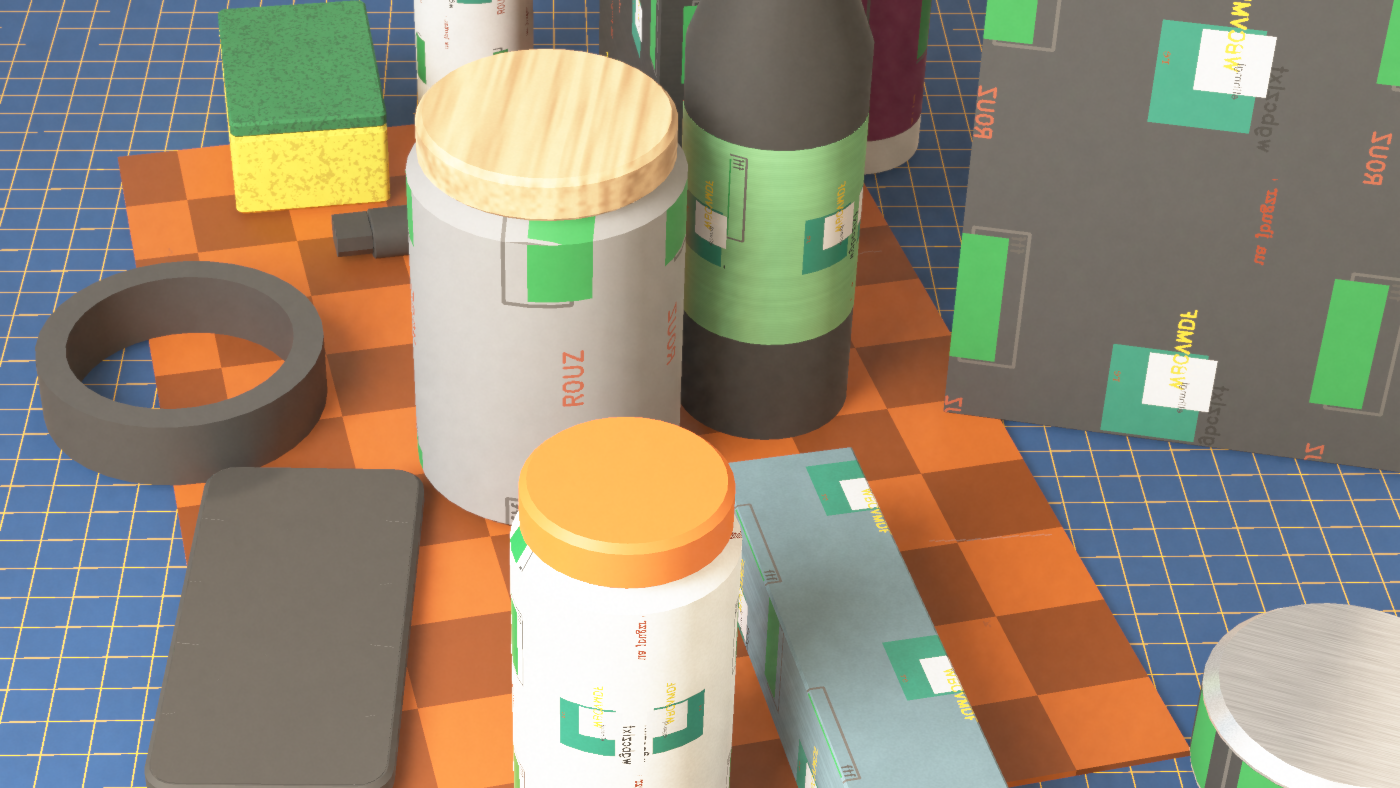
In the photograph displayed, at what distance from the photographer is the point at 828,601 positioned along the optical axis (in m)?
0.775

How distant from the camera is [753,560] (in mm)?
793

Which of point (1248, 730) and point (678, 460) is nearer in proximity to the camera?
point (678, 460)

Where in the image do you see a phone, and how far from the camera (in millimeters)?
(291, 632), 806 millimeters

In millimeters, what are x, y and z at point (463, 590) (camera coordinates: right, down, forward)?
(-74, 62, 836)

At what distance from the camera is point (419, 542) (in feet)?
2.787

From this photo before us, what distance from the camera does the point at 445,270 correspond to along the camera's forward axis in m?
0.806

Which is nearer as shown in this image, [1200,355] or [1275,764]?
[1275,764]

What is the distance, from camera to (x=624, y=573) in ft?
2.198

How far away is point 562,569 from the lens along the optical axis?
0.676 m

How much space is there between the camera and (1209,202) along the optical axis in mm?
849

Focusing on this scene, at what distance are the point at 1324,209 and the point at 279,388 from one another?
0.344 meters

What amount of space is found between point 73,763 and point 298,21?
369 millimetres

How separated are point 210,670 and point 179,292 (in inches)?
7.32

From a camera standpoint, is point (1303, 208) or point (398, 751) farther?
point (1303, 208)

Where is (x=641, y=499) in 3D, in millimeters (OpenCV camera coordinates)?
(-15, 27, 681)

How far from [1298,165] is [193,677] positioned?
1.233 feet

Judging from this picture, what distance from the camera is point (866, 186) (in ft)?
3.401
